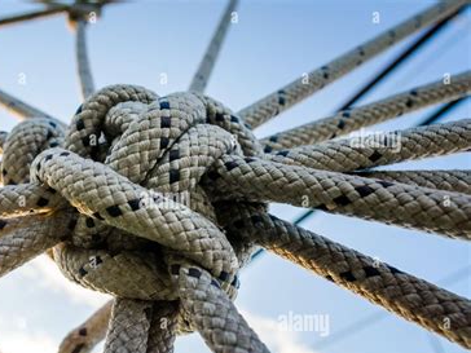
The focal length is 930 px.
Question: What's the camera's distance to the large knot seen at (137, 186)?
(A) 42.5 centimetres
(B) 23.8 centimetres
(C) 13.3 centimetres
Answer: (A) 42.5 centimetres

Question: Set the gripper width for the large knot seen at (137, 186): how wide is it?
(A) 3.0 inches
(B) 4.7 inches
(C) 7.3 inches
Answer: (B) 4.7 inches

